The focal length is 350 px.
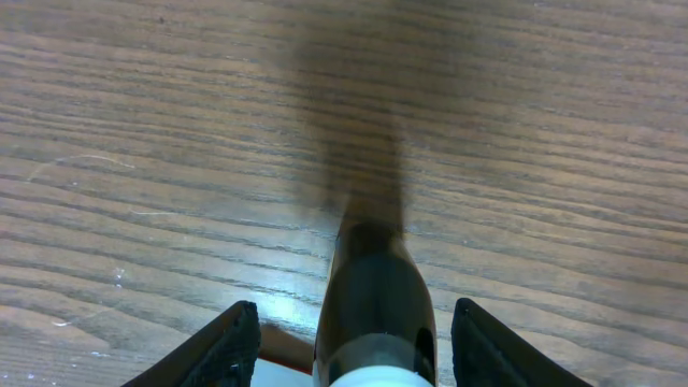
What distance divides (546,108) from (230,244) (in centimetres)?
15.6

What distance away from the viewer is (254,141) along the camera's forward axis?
156 mm

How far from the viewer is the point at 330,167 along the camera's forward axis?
0.157m

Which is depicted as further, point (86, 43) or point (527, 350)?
point (86, 43)

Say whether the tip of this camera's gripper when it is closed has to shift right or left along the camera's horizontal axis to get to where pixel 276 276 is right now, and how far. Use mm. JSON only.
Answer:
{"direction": "left", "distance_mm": 32}

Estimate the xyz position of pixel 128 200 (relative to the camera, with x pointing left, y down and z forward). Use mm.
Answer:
(101, 3, 160)

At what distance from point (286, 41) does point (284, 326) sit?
5.14 inches

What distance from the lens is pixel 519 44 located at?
151mm

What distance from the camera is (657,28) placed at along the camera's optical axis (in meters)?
0.149

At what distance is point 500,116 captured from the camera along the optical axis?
15.4 centimetres

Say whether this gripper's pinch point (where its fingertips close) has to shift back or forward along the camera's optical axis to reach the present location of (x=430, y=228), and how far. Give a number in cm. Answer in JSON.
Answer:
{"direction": "forward", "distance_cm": 6.5}

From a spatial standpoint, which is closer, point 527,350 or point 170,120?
point 527,350

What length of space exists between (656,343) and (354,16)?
0.209 m

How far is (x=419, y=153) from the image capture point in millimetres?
157

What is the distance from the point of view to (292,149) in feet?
0.514

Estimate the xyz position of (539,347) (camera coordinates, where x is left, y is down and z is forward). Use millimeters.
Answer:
(-93, 74, 168)

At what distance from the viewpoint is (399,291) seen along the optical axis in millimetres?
95

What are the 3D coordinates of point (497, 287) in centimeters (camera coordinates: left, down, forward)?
(-7.1, 4.4, 16.4)

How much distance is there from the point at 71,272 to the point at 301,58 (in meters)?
0.147

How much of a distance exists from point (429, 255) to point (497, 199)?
1.58 inches

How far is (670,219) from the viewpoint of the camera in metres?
0.160

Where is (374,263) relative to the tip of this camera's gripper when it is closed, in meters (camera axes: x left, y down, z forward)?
(-0.009, -0.013, 0.010)

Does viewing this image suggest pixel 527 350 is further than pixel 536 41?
No

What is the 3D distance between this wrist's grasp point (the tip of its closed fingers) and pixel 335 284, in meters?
0.012

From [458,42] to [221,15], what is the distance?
103mm
